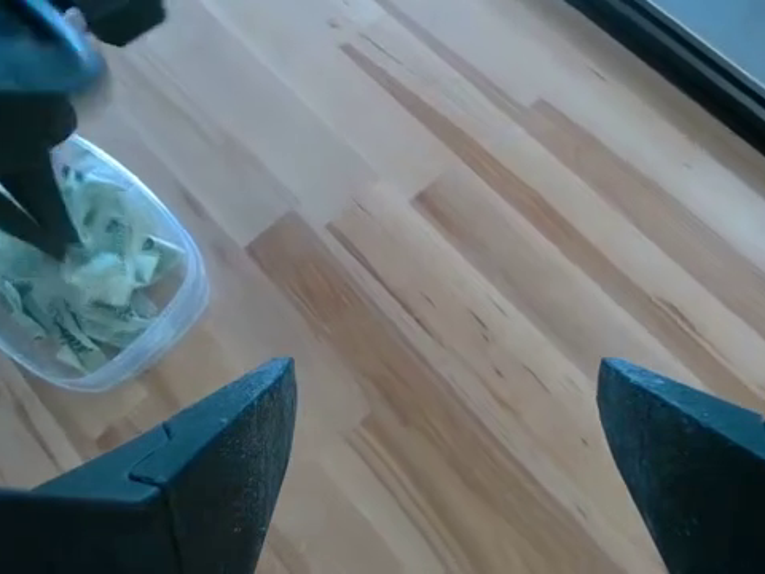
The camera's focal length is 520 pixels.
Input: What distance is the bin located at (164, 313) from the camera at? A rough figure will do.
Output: Around 28 centimeters
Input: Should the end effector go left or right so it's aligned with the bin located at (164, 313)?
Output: Left
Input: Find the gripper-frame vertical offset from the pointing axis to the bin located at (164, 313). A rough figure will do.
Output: Down: 5 centimeters
